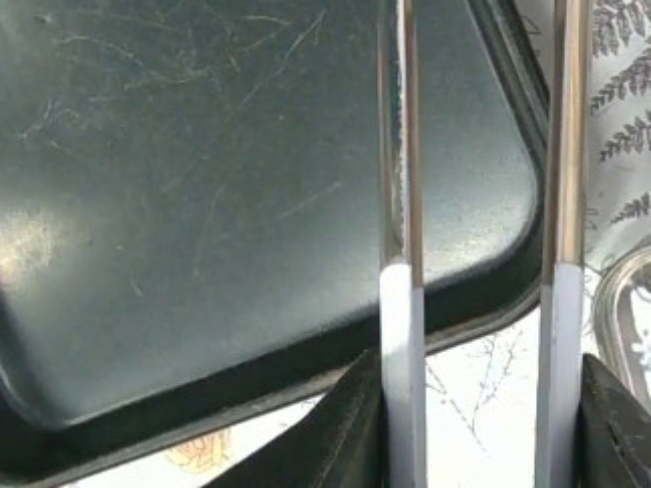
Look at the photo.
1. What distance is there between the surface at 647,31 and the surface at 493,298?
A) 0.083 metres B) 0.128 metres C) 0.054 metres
A
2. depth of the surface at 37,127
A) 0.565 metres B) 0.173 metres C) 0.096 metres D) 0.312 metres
D
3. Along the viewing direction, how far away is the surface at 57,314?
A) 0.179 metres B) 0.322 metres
B
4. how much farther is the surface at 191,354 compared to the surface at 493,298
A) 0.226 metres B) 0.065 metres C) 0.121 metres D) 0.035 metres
B
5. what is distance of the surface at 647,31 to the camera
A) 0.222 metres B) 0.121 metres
A
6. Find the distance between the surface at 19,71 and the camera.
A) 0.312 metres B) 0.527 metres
A
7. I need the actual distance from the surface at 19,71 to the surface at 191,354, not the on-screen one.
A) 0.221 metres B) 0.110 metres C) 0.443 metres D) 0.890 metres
B
